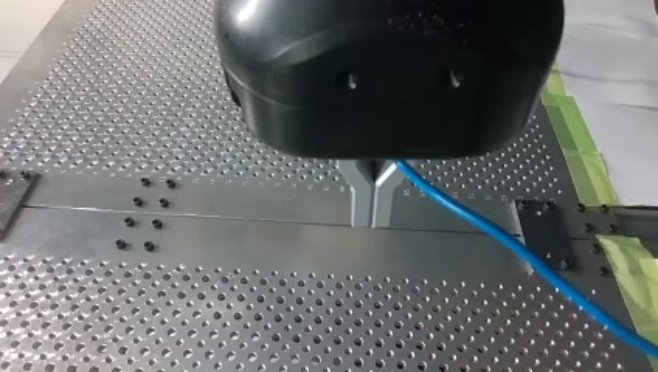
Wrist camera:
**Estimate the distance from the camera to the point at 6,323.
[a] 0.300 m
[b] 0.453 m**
b

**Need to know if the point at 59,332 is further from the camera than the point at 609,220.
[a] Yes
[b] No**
b

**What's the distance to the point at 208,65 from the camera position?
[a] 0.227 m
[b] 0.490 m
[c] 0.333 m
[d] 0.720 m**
d

